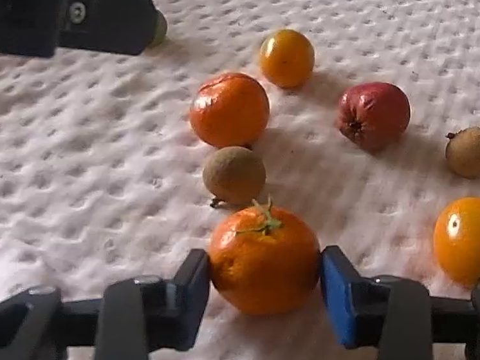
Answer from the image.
Prompt: How long would a straight line from the glossy orange fruit located at (472,239) to the brown longan located at (233,174) be?
Response: Close to 10.0 centimeters.

Prompt: Width of the stemmed orange mandarin located at (263,258) please.
Response: It measures about 3.5 centimeters.

Prompt: need width of the small yellow-orange fruit located at (286,58)
Response: Somewhere near 3.3 centimeters.

Prompt: What's the depth of the dark red fruit located at (374,115) in this frame?
Response: 21.7 centimeters.

